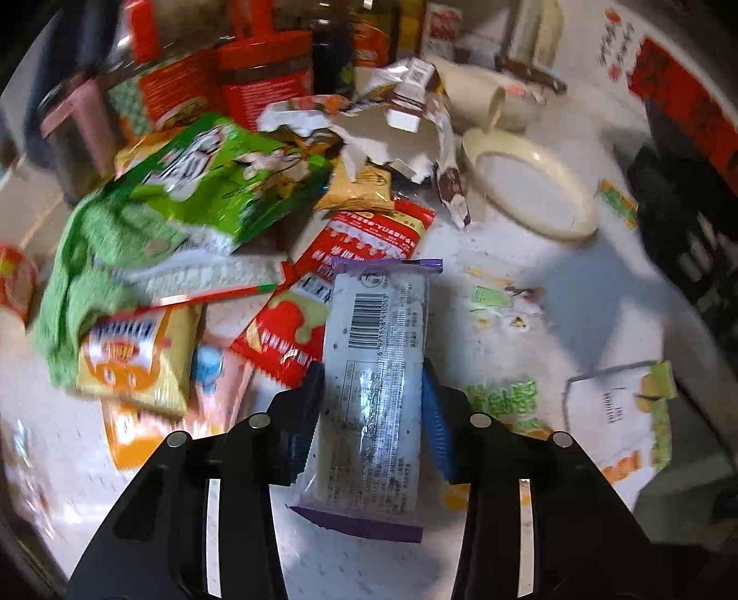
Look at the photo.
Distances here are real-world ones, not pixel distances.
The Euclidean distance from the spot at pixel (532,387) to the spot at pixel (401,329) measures 87 millimeters.
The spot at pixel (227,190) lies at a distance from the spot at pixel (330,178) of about 71 millimeters.
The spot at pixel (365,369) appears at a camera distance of 106 millimeters.
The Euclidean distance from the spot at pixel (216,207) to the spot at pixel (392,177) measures 122 millimeters.
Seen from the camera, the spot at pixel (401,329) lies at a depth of 110 millimeters.
